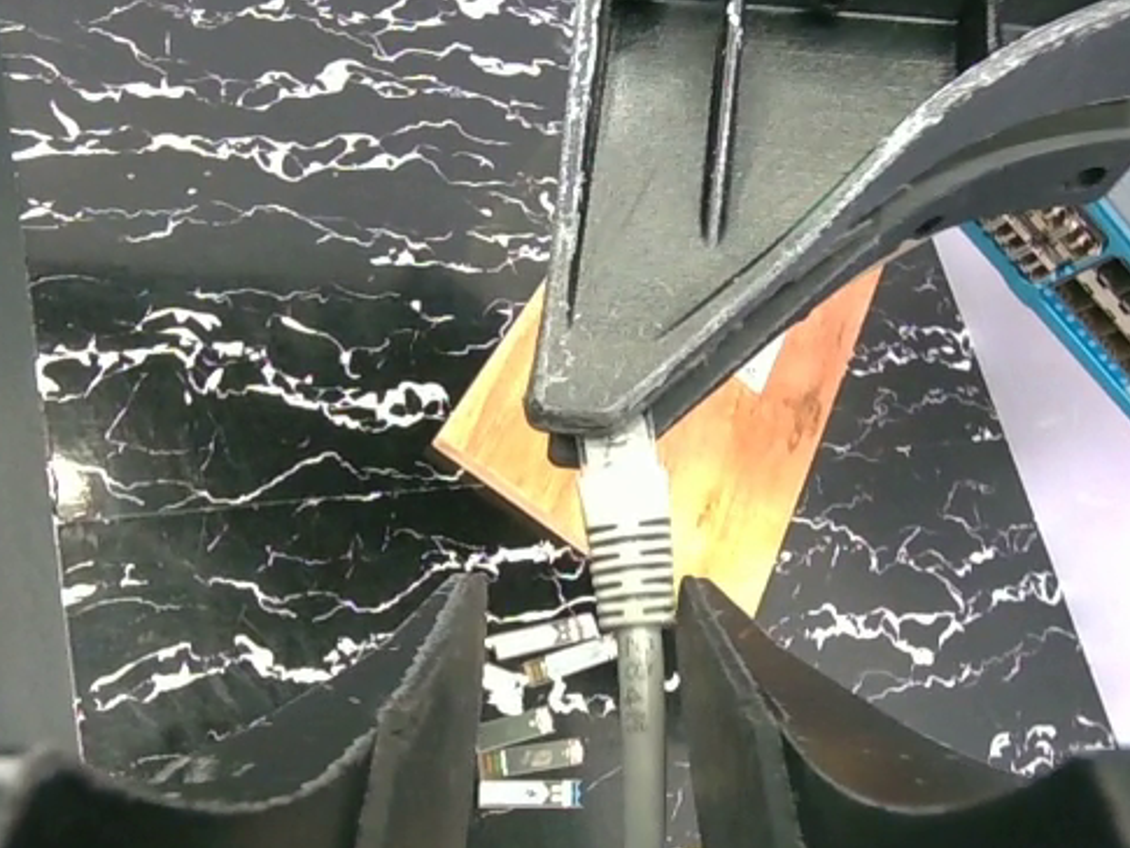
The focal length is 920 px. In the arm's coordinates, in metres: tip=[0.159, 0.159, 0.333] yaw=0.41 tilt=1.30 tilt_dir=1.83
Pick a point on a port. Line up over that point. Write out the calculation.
Port: at (1049, 238)
Going straight down, the gripper lands at: (578, 599)
Gap right in the image: about 0.190 m
Gap up in the image: about 0.153 m
Image right, in the arm's axes = (cos(yaw), sin(yaw)) = (cos(0.41), sin(0.41)) = (0.917, 0.399)
Image up, in the arm's axes = (-sin(yaw), cos(yaw)) = (-0.399, 0.917)
Move = gap right * image right + gap up * image up = 0.190 * (0.917, 0.399) + 0.153 * (-0.399, 0.917) = (0.113, 0.216) m
Goal = tip + move = (0.159, 0.159) + (0.113, 0.216) = (0.272, 0.375) m
Length of the move = sqrt(0.113^2 + 0.216^2) = 0.244 m
Already lined up (within 0.02 m)? 0.244 >= 0.02, so no
